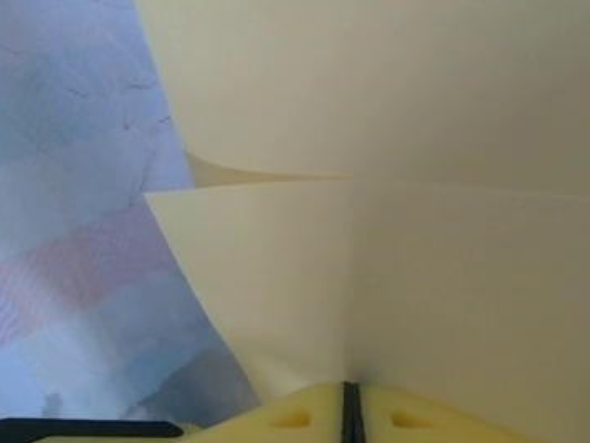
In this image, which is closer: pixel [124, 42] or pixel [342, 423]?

pixel [342, 423]

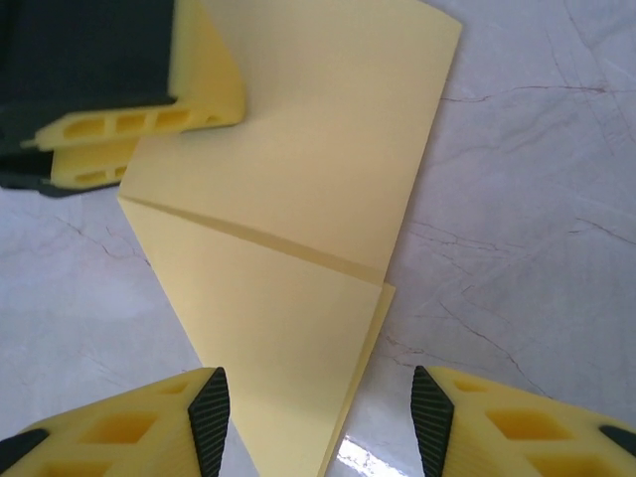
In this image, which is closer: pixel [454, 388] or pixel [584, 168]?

pixel [454, 388]

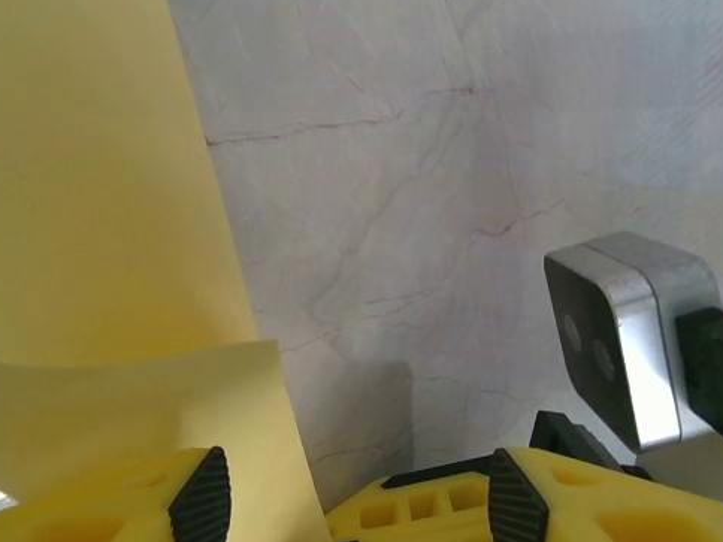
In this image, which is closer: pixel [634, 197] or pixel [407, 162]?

pixel [407, 162]

